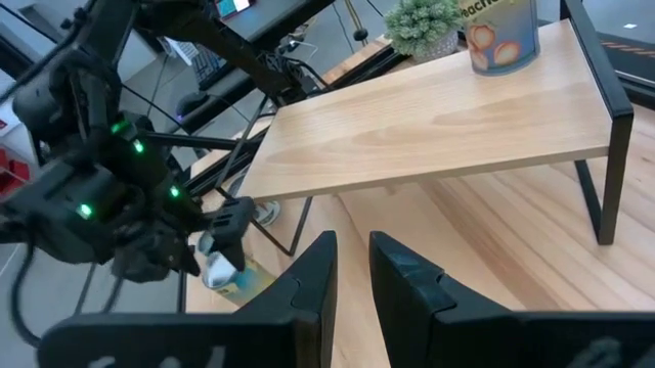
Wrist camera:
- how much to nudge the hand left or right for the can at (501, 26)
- 15.9 cm right
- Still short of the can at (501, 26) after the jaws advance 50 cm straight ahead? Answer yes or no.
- No
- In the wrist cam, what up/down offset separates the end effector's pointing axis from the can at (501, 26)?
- 8.9 cm up
